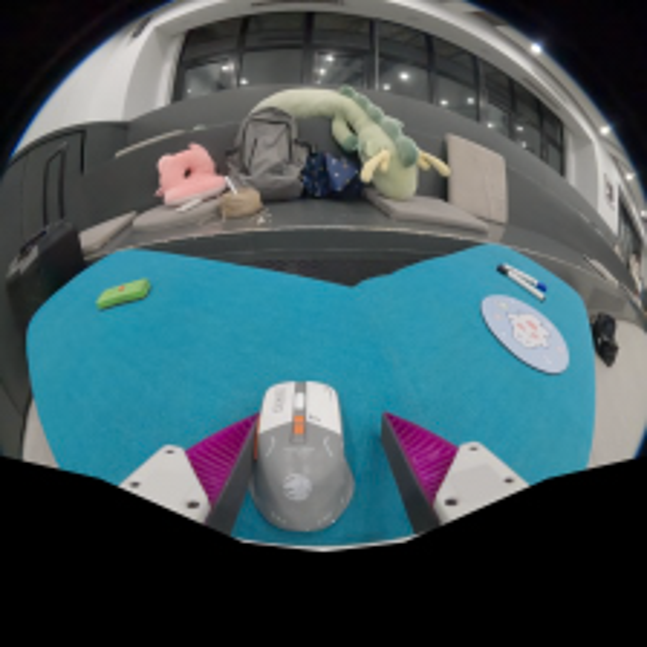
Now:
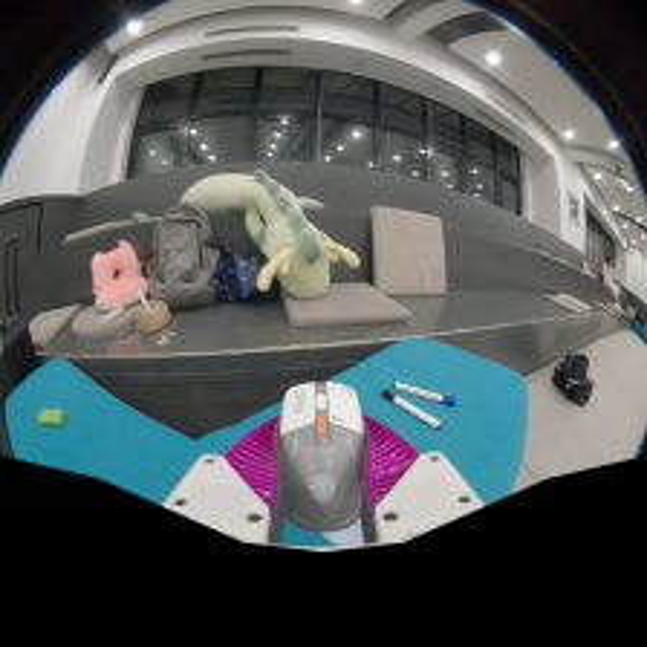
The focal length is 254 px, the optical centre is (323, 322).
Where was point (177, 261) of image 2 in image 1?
[265, 155]
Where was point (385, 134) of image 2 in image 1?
[440, 78]
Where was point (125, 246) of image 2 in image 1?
[197, 148]
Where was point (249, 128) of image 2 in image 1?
[304, 59]
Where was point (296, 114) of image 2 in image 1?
[350, 50]
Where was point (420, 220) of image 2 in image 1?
[487, 155]
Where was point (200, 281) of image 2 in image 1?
[291, 174]
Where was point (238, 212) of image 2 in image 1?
[324, 119]
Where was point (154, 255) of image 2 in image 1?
[238, 150]
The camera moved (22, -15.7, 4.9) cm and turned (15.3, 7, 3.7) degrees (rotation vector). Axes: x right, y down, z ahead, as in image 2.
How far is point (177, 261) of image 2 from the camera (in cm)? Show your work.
In image 1: (265, 155)
Lens distortion: too large to triangulate
Depth ~ 88.6 cm
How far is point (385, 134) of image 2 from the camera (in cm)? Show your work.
In image 1: (440, 78)
Lens distortion: too large to triangulate
Depth ~ 226.0 cm
